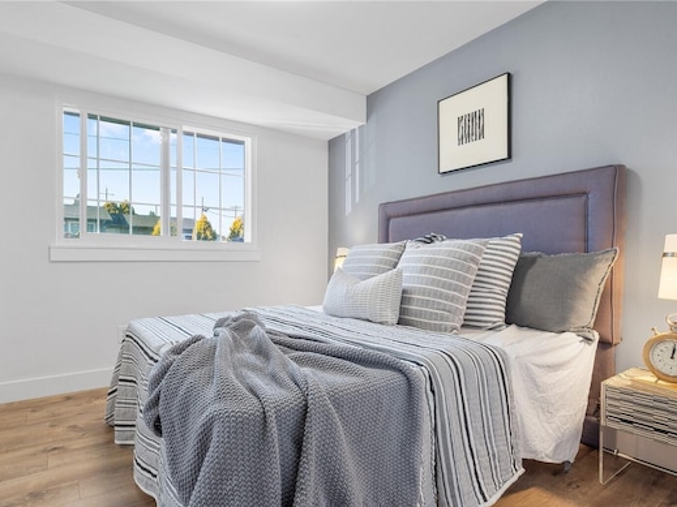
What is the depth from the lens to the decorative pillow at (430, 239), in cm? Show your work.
Opposite edges: (413, 241), (445, 235)
Real size across the line of sight ≈ 20.6 cm
Size in the image = √((445 - 413)² + (241 - 235)²) = 33 px
Focal length ≈ 400 px
Distance from the camera = focal length · real size / size in the image = 400 · 20.6 / 33 = 249.7 cm
